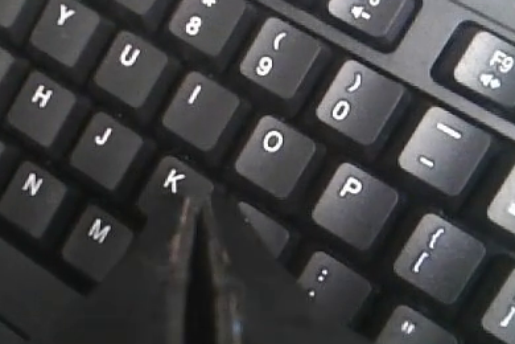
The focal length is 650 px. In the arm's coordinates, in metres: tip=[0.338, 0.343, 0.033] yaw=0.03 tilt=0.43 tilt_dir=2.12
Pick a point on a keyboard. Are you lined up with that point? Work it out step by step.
Keyboard: at (50, 17)
Spot straight below the gripper: (218, 249)
Gap right in the image ≈ -0.041 m
Gap up in the image ≈ 0.051 m
Image right, in the arm's axes = (cos(yaw), sin(yaw)) = (cos(0.03), sin(0.03)) = (1.000, 0.030)
Image up, in the arm's axes = (-sin(yaw), cos(yaw)) = (-0.030, 1.000)
Move = gap right · image right + gap up · image up = -0.041 · (1.000, 0.030) + 0.051 · (-0.030, 1.000) = (-0.043, 0.050) m
Target = tip + move = (0.338, 0.343) + (-0.043, 0.050) = (0.295, 0.393) m
Distance to move = √((-0.043)² + 0.050²) = 0.066 m
Lined up (within 0.02 m)? 0.066 ≥ 0.02, so no
